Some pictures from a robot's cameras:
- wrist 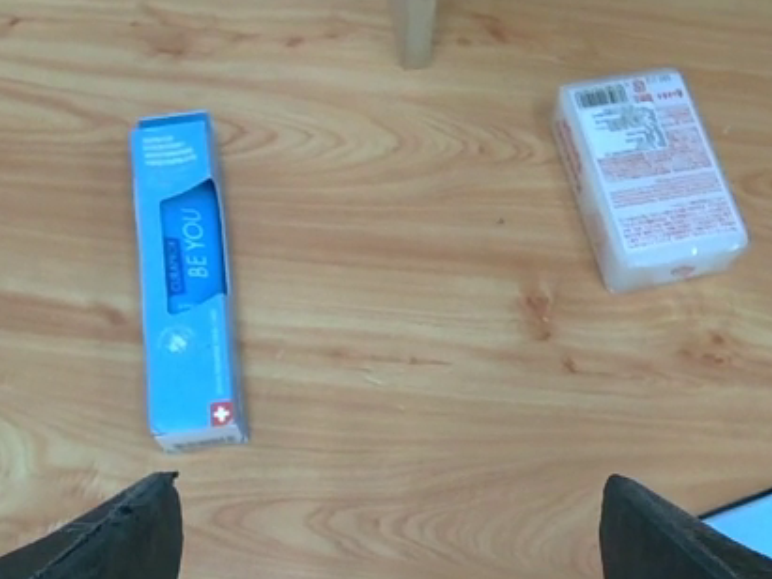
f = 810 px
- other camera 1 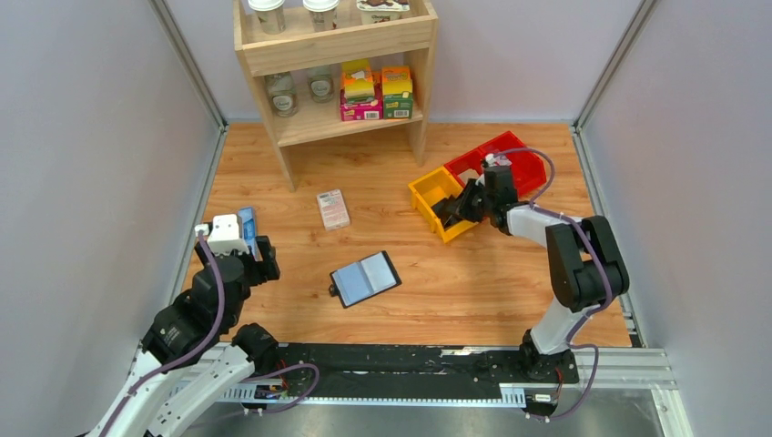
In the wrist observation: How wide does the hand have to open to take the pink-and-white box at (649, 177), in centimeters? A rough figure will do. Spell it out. seven centimetres
